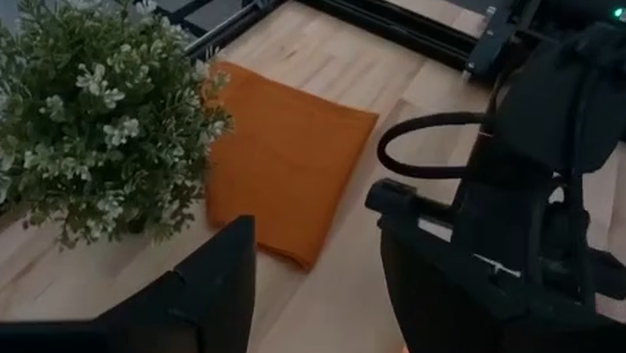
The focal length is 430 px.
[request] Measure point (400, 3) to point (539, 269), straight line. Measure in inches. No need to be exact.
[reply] 23 in.
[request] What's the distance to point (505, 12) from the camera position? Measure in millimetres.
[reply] 721 mm.
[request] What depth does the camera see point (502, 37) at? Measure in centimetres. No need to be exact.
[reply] 67 cm.
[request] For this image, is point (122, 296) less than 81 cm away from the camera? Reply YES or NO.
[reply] YES.
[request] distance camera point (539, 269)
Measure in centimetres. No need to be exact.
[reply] 27 cm.
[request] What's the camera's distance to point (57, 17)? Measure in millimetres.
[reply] 268 mm.
